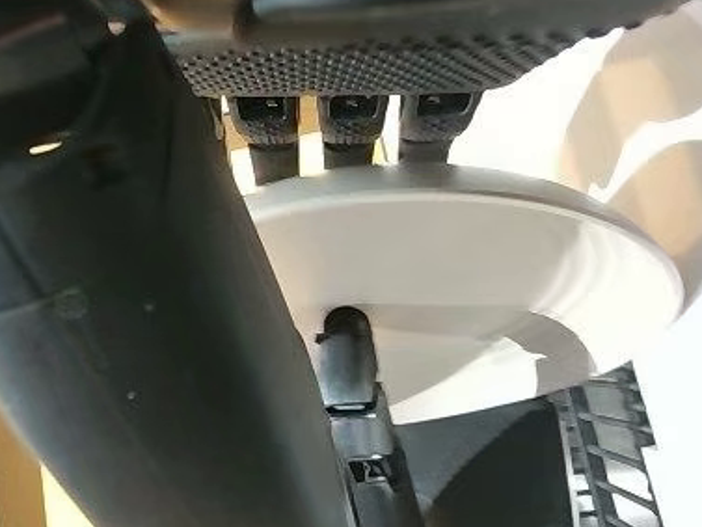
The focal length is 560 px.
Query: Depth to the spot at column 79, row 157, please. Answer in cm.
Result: 4.8cm or so.
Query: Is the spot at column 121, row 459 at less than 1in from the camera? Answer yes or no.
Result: No
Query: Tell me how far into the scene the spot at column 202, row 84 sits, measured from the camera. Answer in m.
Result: I'd estimate 0.084m.
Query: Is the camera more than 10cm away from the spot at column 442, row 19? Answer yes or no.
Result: No
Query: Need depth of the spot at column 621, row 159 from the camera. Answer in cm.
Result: Estimated at 20.1cm.
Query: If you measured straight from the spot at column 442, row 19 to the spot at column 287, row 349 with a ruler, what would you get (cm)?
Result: It's about 4.1cm.
